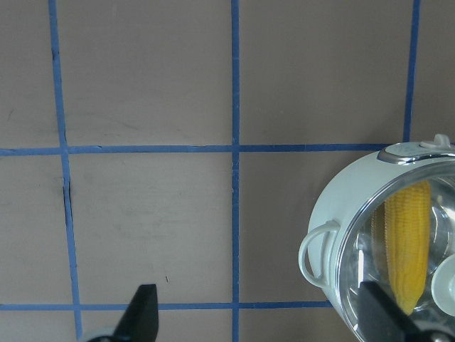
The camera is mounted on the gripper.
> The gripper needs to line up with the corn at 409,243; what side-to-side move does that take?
right 19.9 cm
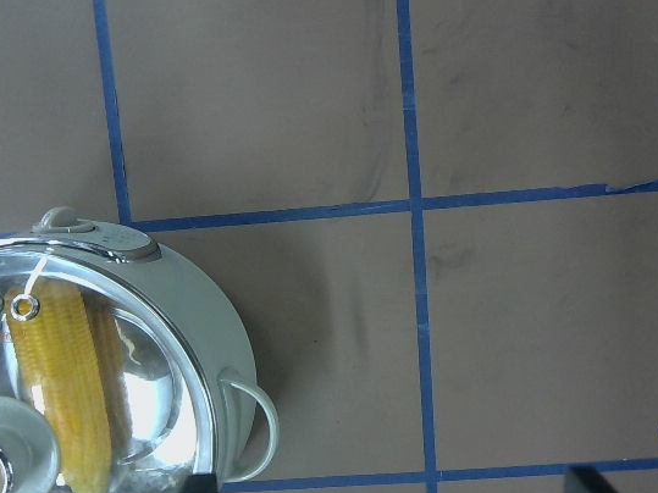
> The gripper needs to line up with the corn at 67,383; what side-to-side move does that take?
left 20.9 cm
